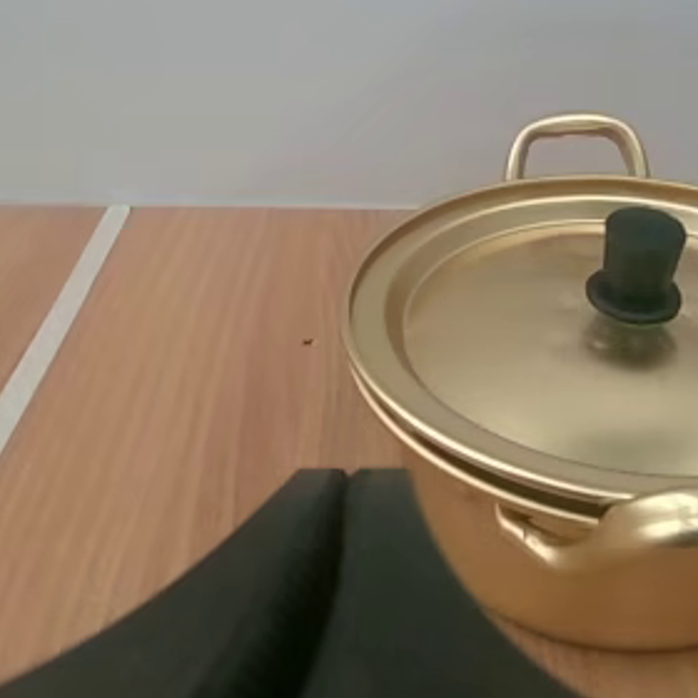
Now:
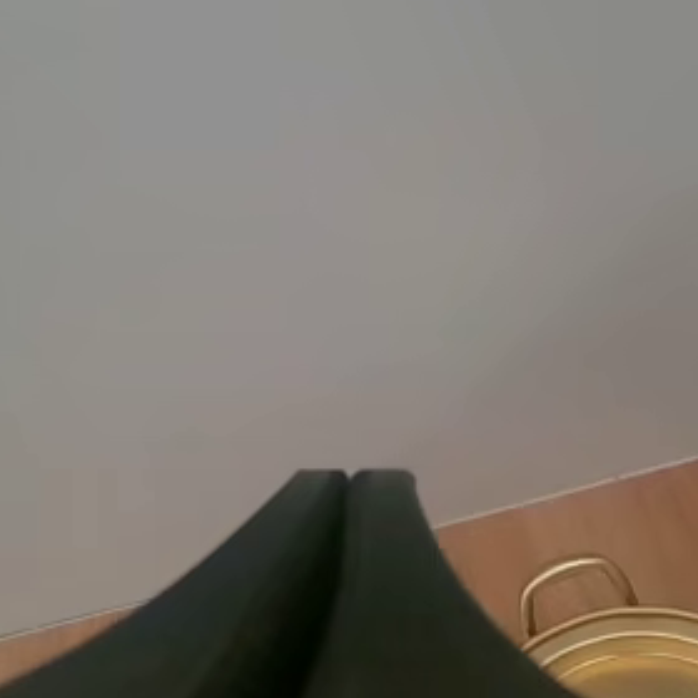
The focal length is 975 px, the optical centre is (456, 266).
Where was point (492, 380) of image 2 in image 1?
out of view
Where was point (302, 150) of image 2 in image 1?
out of view
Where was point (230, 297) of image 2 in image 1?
out of view
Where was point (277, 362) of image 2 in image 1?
out of view
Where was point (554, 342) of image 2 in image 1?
out of view
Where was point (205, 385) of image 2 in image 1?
out of view
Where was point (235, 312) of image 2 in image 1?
out of view
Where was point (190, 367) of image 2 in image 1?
out of view
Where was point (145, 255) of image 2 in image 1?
out of view
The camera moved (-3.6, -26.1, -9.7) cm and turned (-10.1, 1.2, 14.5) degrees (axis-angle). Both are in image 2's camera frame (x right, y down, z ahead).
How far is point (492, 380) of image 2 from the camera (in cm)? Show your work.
Match in image 1: out of view, so can't triangulate
Depth by eye ≈ 49.7 cm
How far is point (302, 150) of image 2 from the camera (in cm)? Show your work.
Match in image 1: out of view, so can't triangulate
Depth by eye ≈ 37.8 cm
